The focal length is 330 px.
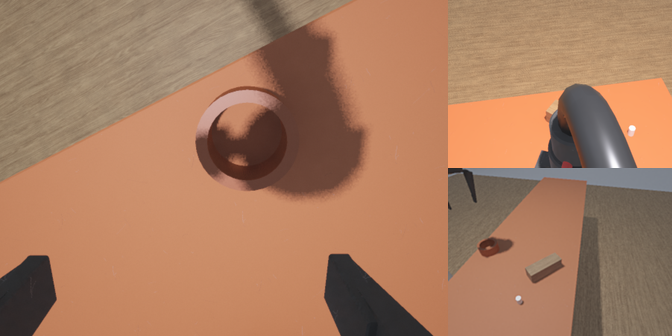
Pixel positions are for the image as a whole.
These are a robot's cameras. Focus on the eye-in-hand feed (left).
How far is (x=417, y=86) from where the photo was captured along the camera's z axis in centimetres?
33.9

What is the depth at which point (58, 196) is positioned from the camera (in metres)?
0.400

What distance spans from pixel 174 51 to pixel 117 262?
0.987 m

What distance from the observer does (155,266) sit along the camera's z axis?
0.423 meters

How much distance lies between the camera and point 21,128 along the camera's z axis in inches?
53.75

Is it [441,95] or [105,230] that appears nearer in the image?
[441,95]

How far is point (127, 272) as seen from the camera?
42.8 cm

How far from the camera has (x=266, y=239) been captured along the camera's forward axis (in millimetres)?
402

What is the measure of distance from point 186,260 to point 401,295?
0.889 ft

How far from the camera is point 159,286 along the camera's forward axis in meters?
0.432

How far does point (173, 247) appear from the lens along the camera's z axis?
413mm

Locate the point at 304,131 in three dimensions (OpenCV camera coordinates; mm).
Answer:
(87, -40, 359)

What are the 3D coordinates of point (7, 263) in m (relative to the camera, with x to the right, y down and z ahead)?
(-0.280, 0.124, 0.434)

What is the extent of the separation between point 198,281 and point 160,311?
7.1 centimetres

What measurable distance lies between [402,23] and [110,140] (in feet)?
1.061

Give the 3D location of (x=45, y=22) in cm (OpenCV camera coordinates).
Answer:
(-65.6, -53.8, 123.3)

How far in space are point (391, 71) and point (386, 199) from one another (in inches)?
5.56

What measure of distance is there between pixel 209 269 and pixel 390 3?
0.349 m

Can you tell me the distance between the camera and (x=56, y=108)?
4.368ft
